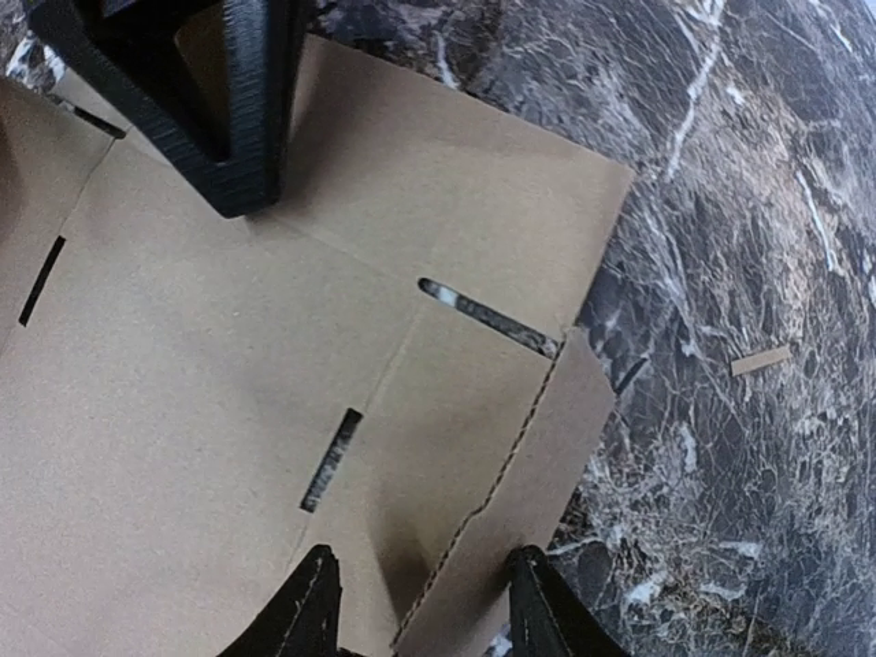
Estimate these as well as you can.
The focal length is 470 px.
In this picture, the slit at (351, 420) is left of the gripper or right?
Left!
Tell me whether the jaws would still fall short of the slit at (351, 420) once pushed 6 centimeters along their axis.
no
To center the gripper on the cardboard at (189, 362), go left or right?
Left, I think.
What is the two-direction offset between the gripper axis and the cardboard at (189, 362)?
Shift 64 millimeters left and 30 millimeters up.
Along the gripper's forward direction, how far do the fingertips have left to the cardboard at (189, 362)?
That'd be 37 millimeters.
